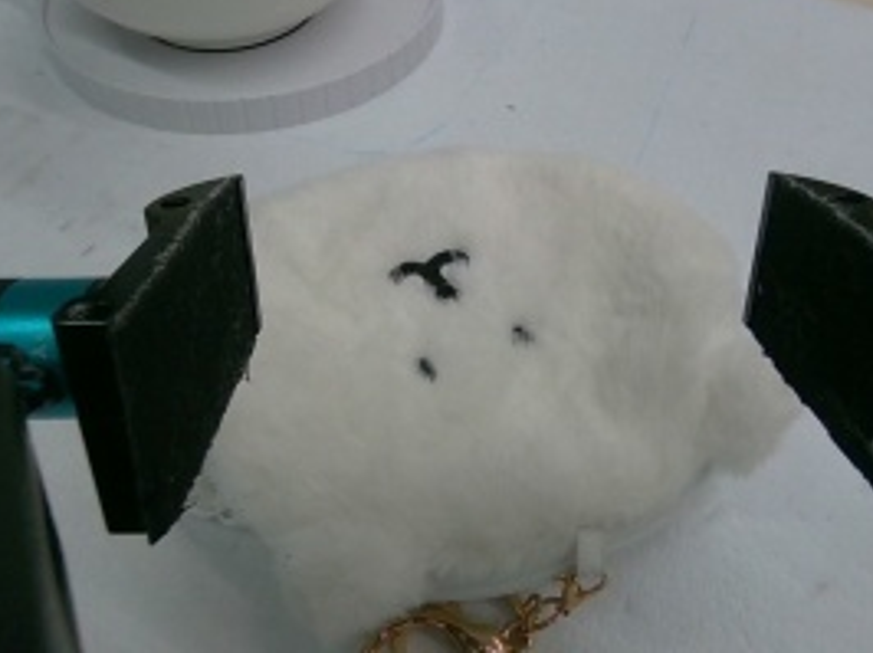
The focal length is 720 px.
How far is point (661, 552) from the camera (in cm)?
16.5
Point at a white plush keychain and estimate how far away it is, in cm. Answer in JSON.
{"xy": [490, 441], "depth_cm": 17.3}
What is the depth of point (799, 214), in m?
0.098
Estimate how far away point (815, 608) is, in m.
0.157
